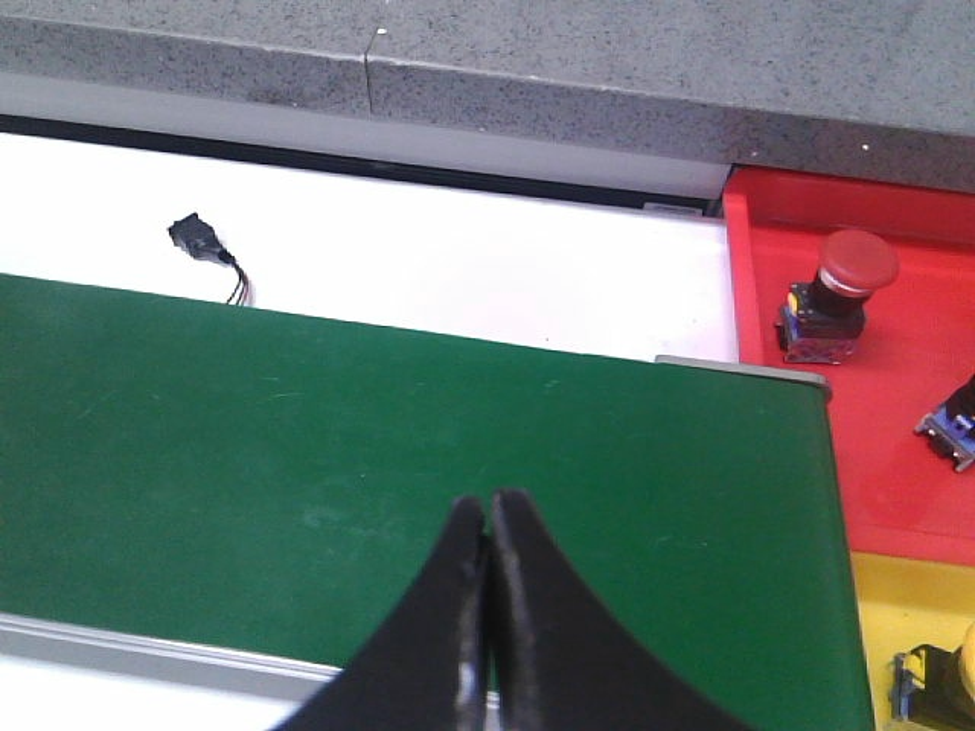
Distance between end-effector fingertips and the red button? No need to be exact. That's about 31 cm.
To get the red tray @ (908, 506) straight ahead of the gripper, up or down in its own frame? Shift down.
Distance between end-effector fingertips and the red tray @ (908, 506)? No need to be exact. That's about 32 cm.
